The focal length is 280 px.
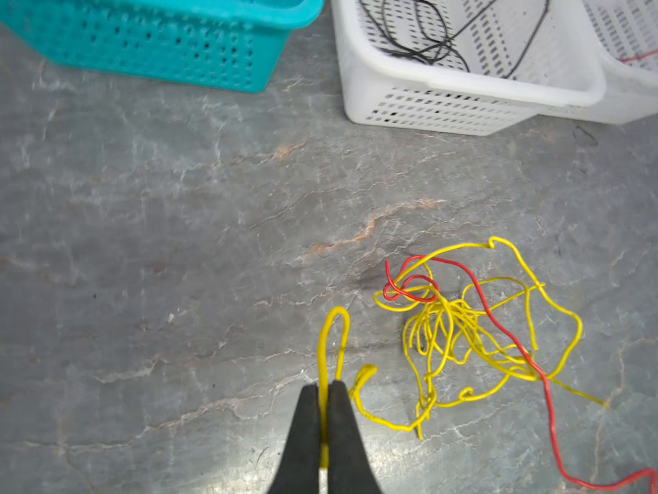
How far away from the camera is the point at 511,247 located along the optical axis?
1.058ft

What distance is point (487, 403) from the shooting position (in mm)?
270

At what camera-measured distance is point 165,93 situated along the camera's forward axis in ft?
0.849

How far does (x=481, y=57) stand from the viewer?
0.371 meters

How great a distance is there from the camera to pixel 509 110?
0.935ft

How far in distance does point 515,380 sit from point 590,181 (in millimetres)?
299

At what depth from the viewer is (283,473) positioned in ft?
0.206

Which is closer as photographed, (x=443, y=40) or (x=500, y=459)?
(x=500, y=459)

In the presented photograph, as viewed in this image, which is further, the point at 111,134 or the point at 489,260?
the point at 489,260

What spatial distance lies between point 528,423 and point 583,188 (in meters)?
0.304

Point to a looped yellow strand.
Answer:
(320,355)

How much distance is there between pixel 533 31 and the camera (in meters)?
0.321

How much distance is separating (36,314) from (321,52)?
35.3cm

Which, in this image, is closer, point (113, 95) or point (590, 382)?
point (113, 95)

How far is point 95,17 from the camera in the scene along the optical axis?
0.606ft

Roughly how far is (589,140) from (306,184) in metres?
0.446

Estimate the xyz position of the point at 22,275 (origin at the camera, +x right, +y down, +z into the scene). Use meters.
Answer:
(-0.223, 0.019, 0.193)

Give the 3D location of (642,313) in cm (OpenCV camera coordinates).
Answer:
(38.8, 7.7, 36.2)
